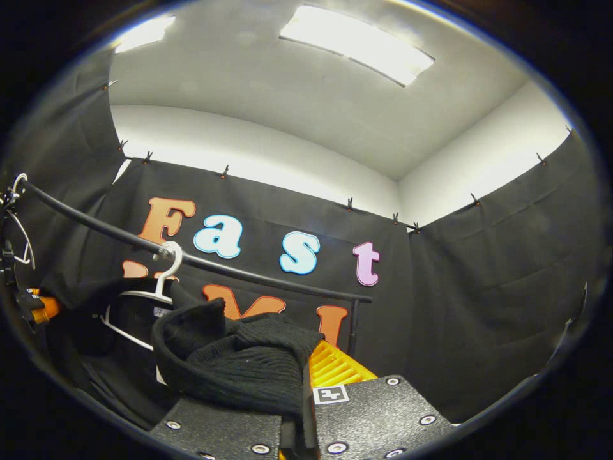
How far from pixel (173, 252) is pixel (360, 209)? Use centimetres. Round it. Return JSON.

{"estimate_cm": 113}

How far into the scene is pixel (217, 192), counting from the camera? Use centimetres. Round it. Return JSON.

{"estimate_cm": 104}

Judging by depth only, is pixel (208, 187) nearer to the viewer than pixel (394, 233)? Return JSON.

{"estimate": true}

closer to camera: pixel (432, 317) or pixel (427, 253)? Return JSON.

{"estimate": "pixel (432, 317)"}

